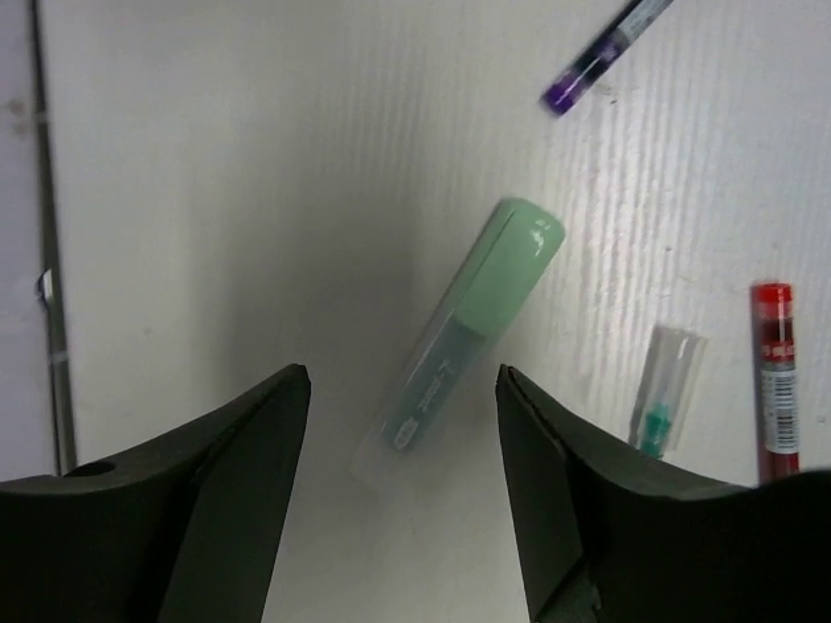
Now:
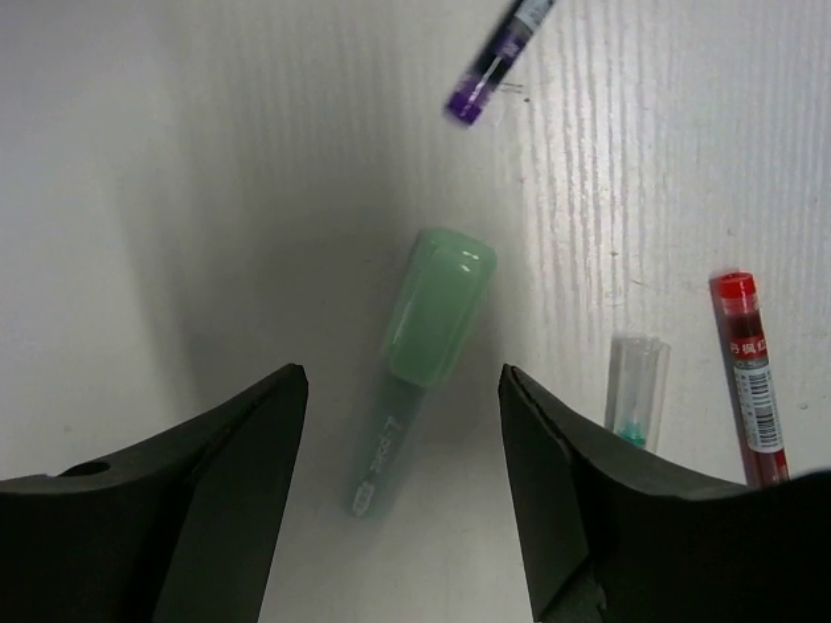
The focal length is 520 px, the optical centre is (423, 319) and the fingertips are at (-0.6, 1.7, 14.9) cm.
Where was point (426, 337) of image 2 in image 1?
[495, 288]
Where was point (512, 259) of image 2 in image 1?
[577, 239]
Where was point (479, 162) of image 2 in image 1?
[562, 149]
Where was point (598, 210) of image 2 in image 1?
[660, 208]
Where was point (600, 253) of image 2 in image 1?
[655, 246]
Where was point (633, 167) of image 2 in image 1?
[697, 174]
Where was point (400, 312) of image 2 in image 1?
[473, 268]
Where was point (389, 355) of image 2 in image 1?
[458, 301]
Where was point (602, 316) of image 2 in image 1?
[649, 304]
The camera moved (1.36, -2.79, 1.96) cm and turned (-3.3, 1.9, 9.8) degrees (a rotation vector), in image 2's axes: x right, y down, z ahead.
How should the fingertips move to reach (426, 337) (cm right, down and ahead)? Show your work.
Match in image 1: (495, 288)
Lens distortion: small
Corrected for the turn = (495, 288) rotated by (3.3, -1.9, -9.8) degrees = (469, 248)
Parallax in y = 248 - 337 = -89 px
Pixels from centre = 248 - 319 = -71 px
Depth = (focal length · move down - pixels from centre · move ahead) / parallax = (520 · (-2.79) - (-71) · 1.96) / (-89) = (-1450.8 - (-139.16)) / (-89) = -1311.64 / (-89) = 14.7 cm
Right of the camera = (x - centre x) · depth / focal length = (426 - 423) · 14.7 / 520 = 0.1 cm
Down from the camera = (y - centre y) · depth / focal length = (337 - 319) · 14.7 / 520 = 0.5 cm
From the fingertips = (right, down, depth) - fingertips = (0.1, 0.5, 14.7) - (-0.6, 1.7, 14.9) = (0.7, -1.2, -0.2) cm
Is that point where the fingertips would close? maybe
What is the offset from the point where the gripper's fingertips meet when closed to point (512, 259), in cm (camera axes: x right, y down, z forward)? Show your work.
Match in image 1: (577, 239)
Lens distortion: small
Corrected for the turn = (577, 239) rotated by (3.3, -1.9, -9.8) degrees = (542, 185)
Parallax in y = 185 - 259 = -74 px
Pixels from centre = 185 - 319 = -134 px
Depth = (focal length · move down - pixels from centre · move ahead) / parallax = (520 · (-2.79) - (-134) · 1.96) / (-74) = (-1450.8 - (-262.64)) / (-74) = -1188.16 / (-74) = 16.1 cm
Right of the camera = (x - centre x) · depth / focal length = (512 - 423) · 16.1 / 520 = 2.8 cm
Down from the camera = (y - centre y) · depth / focal length = (259 - 319) · 16.1 / 520 = -1.9 cm
From the fingertips = (right, down, depth) - fingertips = (2.8, -1.9, 16.1) - (-0.6, 1.7, 14.9) = (3.4, -3.6, 1.2) cm
Is that point where the fingertips would close? no
